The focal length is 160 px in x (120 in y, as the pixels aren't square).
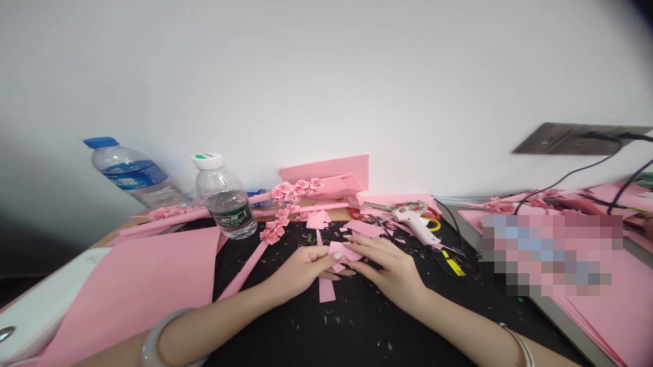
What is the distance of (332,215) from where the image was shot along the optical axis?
0.402 meters

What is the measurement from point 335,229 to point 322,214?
5.3 cm

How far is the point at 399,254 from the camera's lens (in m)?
0.219

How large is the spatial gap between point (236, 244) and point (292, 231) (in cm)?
11.2

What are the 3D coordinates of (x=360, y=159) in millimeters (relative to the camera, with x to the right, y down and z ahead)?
(78, -76, 371)

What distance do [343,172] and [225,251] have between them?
0.320 m

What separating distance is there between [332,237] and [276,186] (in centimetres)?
18.5

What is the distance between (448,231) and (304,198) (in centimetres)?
36.1

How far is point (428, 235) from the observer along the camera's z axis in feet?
1.060

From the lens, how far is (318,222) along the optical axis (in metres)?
0.366

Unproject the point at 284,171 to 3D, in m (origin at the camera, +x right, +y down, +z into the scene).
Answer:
(-0.095, -0.038, 0.364)

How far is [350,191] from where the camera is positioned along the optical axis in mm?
389

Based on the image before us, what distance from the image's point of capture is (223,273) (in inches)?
10.46

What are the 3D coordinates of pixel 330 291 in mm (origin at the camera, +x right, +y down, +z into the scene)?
(6, 221, 248)

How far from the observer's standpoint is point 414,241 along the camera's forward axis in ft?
1.137

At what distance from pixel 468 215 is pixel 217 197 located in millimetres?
561

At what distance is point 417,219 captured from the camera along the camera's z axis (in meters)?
0.354

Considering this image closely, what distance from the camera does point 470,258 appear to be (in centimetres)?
30.2
